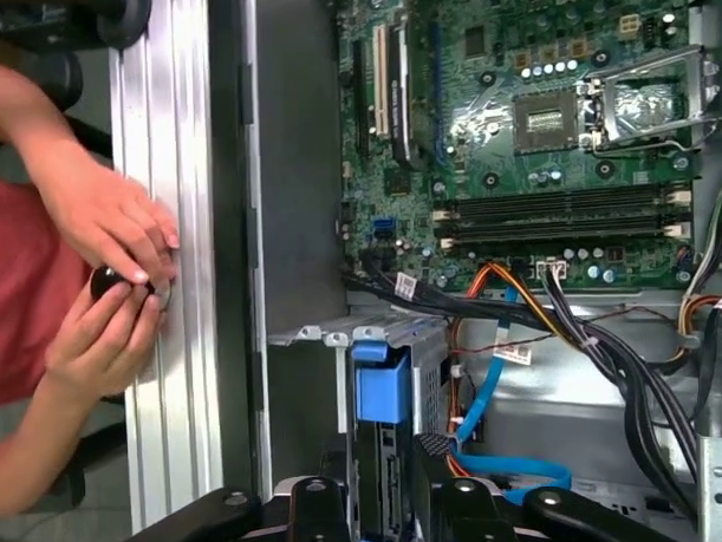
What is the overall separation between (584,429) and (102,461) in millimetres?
797

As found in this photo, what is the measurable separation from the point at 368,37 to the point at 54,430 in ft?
1.712

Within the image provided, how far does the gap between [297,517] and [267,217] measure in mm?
184

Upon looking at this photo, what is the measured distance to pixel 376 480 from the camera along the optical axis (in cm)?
23.9

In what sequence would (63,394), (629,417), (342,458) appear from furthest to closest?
(63,394), (629,417), (342,458)

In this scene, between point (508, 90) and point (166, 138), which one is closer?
point (508, 90)

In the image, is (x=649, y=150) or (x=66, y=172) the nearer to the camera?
(x=649, y=150)

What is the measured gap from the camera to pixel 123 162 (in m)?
0.519

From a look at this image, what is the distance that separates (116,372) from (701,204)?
50.9cm

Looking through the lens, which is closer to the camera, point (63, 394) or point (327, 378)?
point (327, 378)

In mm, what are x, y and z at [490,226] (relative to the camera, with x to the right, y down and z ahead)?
(94, -32, 340)

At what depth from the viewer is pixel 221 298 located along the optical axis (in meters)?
0.250

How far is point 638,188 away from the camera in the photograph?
1.002 feet

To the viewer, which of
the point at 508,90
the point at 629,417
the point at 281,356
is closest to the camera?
the point at 629,417

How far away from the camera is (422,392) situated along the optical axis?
0.803ft

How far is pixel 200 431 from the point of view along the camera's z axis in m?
0.481

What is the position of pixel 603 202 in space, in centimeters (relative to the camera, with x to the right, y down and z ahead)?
(16.1, -4.6, 31.3)

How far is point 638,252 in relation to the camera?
0.312 meters

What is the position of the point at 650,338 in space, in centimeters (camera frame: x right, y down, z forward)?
(19.8, 4.6, 32.2)

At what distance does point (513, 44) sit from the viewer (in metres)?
0.340

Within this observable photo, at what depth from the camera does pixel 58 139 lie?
522 millimetres

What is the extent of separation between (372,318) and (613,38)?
0.253 metres

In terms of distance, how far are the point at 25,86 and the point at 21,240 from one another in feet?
0.661
